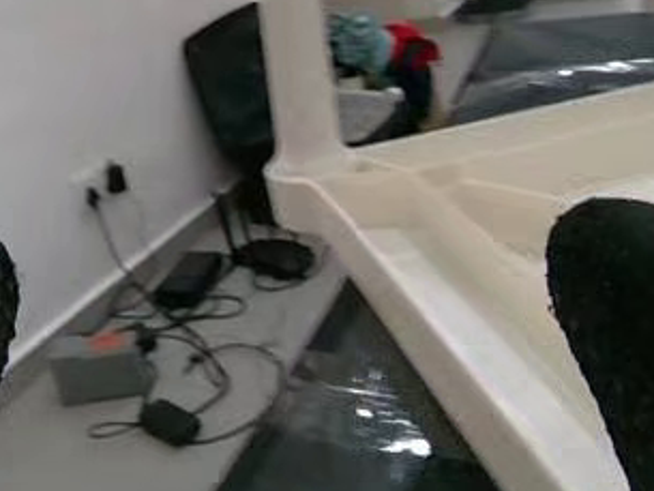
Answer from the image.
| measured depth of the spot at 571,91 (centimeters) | 63.9 |
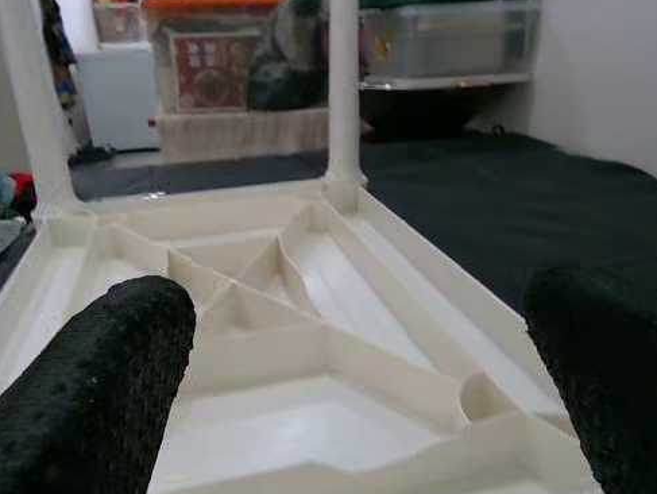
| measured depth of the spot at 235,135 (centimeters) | 129.7 |
